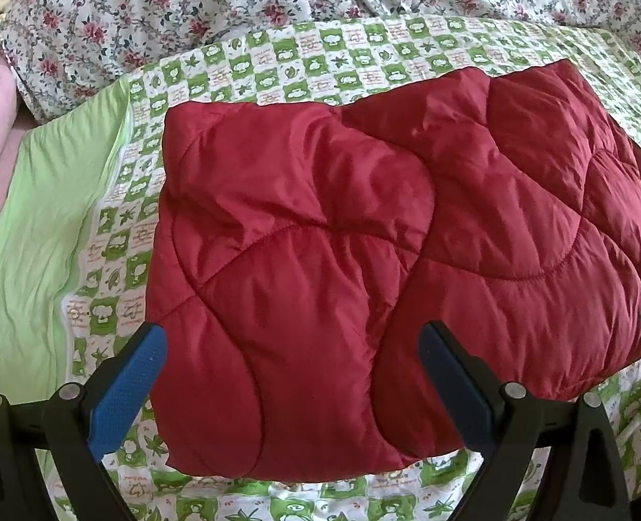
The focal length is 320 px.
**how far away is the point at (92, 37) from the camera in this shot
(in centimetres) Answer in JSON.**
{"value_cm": 34.0}

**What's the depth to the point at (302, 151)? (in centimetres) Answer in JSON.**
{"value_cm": 21.3}

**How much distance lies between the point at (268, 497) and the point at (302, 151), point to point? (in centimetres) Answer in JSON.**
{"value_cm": 26.7}

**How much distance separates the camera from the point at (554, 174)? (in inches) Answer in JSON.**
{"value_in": 6.8}

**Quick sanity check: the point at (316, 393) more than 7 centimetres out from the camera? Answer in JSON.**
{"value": true}

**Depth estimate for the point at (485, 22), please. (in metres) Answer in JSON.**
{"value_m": 0.413}

